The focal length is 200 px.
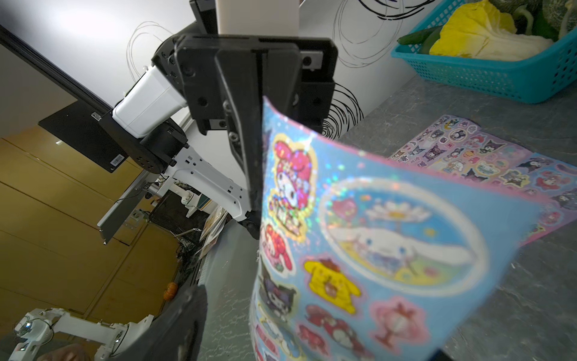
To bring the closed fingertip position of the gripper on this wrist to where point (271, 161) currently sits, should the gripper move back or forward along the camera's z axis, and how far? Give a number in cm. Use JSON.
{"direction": "back", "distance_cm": 2.9}

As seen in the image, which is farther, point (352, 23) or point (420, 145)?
point (352, 23)

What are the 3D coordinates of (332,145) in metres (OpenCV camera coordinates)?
(0.012, -0.008, 0.048)

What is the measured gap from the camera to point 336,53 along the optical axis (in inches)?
5.14

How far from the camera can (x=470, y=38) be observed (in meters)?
0.372

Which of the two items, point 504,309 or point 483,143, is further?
point 483,143

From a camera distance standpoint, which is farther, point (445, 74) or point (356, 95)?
point (356, 95)

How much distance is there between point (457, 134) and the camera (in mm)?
382

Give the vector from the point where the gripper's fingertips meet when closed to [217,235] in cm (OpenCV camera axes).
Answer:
(-28.9, 18.0, 79.7)

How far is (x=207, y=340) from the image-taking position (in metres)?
0.562

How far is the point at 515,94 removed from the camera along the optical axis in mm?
325

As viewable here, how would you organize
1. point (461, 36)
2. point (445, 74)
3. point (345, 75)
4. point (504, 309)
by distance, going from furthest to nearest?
point (345, 75) > point (445, 74) > point (461, 36) > point (504, 309)

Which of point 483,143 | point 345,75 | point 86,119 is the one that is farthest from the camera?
point 86,119

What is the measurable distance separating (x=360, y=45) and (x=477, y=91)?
0.334m

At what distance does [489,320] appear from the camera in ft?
0.752

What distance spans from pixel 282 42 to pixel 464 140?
41.4 cm

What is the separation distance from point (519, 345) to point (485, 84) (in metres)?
0.375

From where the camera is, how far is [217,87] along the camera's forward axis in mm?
131

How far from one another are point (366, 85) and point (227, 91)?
683 mm

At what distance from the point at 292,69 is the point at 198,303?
4.43 inches

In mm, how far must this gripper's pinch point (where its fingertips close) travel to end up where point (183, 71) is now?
128

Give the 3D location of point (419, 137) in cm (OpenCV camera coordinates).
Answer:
(30.2, -8.8, 44.5)

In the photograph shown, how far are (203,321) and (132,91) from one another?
325mm

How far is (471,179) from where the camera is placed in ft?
1.062

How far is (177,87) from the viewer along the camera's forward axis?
259 millimetres

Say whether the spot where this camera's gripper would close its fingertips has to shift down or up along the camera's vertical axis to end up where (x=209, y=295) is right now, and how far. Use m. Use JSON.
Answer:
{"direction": "down", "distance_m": 0.321}

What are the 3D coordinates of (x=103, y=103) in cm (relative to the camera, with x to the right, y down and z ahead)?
(-59.0, -23.2, 66.2)
